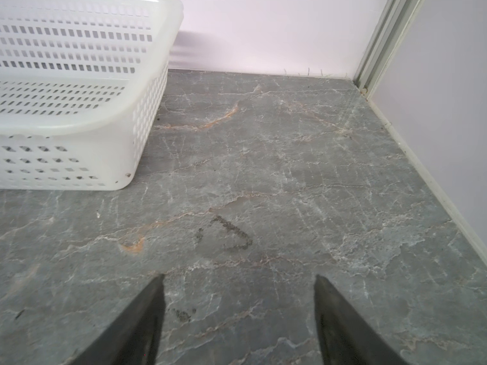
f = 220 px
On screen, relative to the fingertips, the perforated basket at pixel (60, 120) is higher.
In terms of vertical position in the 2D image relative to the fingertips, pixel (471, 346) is further down.
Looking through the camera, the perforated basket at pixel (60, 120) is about 118 mm away.
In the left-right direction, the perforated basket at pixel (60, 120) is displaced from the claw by 95 mm left.
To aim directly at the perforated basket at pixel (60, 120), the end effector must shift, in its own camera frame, up.
